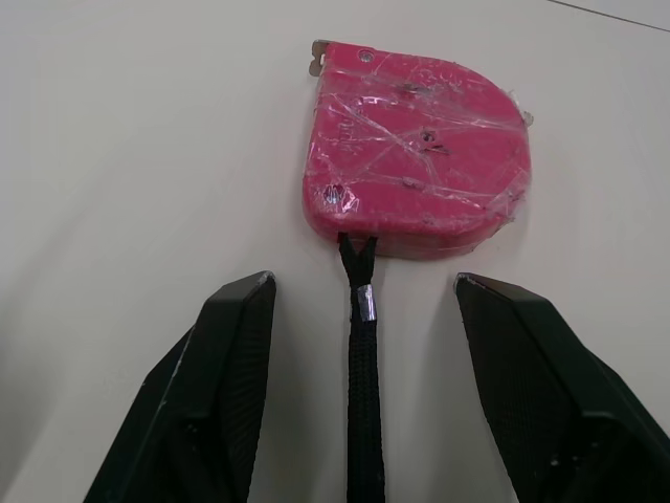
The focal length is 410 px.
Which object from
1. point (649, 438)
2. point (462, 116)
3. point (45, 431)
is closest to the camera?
point (649, 438)

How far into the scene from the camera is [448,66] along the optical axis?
0.120m

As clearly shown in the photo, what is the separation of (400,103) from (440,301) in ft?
0.180

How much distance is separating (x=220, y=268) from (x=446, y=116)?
0.073m

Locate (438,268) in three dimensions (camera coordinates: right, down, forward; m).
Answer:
(0.027, 0.004, 0.109)

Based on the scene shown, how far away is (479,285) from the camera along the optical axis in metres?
0.093

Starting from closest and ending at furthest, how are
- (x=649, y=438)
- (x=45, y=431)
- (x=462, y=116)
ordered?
1. (x=649, y=438)
2. (x=45, y=431)
3. (x=462, y=116)

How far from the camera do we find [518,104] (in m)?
0.139

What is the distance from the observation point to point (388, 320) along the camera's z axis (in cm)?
10.1

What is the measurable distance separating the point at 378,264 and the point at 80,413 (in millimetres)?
76

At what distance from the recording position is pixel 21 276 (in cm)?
10.0

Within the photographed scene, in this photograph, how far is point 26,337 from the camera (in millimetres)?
94

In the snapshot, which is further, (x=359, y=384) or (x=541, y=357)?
(x=359, y=384)

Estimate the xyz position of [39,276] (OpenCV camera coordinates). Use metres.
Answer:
(-0.073, 0.005, 0.101)

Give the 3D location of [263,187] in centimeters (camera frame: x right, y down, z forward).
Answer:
(-2.0, -1.9, 11.5)

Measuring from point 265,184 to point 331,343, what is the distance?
0.159 ft

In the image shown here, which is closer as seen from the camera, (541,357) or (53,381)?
(541,357)

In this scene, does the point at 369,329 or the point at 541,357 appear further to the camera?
the point at 369,329

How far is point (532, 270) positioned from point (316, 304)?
5.9 centimetres

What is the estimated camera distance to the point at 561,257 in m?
0.113

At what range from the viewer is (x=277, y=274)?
0.104 m

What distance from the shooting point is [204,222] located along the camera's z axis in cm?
10.9
